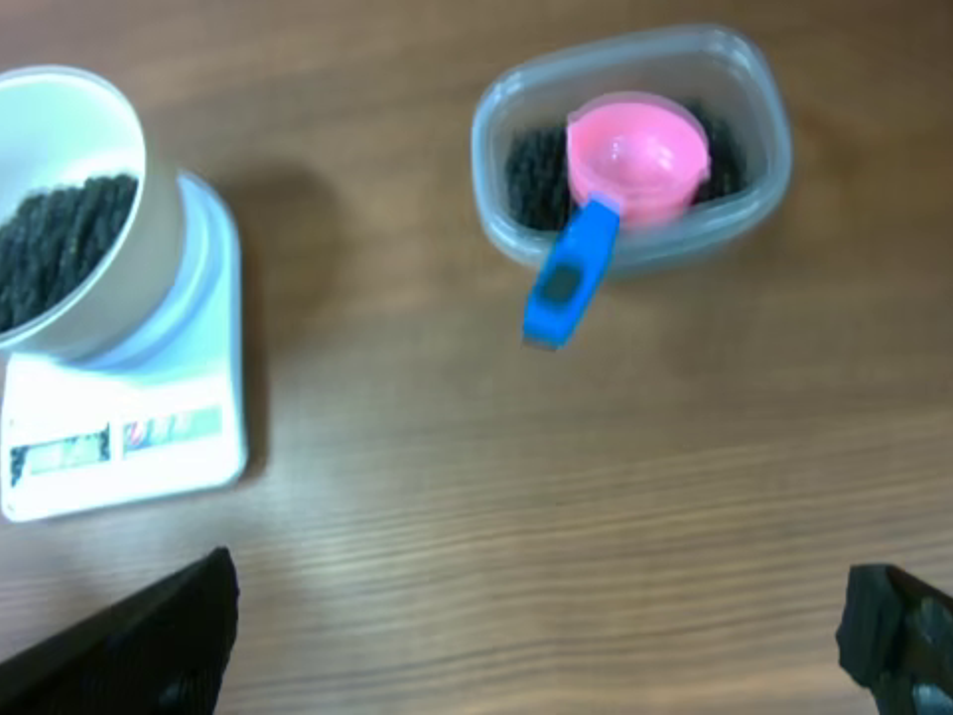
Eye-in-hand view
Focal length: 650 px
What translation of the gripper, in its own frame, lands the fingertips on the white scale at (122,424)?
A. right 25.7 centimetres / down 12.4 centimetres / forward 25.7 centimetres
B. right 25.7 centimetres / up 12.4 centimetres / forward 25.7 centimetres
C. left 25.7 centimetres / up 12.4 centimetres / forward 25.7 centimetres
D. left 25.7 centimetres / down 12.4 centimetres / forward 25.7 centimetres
D
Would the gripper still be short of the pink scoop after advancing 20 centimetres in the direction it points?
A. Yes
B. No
A
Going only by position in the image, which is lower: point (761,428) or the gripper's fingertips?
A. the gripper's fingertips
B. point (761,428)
A
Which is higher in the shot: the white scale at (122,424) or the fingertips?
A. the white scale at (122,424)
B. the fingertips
A
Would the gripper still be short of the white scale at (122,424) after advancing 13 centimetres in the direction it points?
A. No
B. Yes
B
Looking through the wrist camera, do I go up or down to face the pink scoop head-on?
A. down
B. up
B
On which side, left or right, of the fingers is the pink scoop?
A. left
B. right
B
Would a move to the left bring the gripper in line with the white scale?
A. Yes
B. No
A
